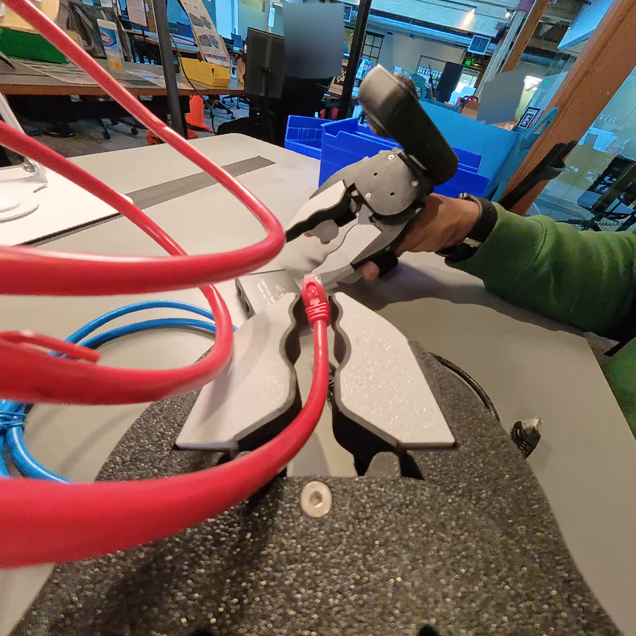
**Taking depth into account, what's the distance between the black switch at <266, 292> and the grey table at <481, 361>? Reply in plain English.**
The 3D distance between the black switch at <266, 292> and the grey table at <481, 361> comes to 22 cm.

**distance from camera to the grey table at <481, 361>? Reply in plain English.**
The camera is separated from the grey table at <481, 361> by 26 cm.

**The point at <72, 130> is how far from the camera? Reply in plain English.**
Seen from the camera, the point at <72, 130> lies at a depth of 291 cm.

**From the camera, how far is the black switch at <266, 292>? Reply in plain English.**
The z-distance from the camera to the black switch at <266, 292> is 24 cm.

**Estimate how far the point at <221, 48> lies from the point at <564, 42> in the physical scene. Reply in plain English.**
The point at <221, 48> lies at a distance from the point at <564, 42> of about 543 cm.

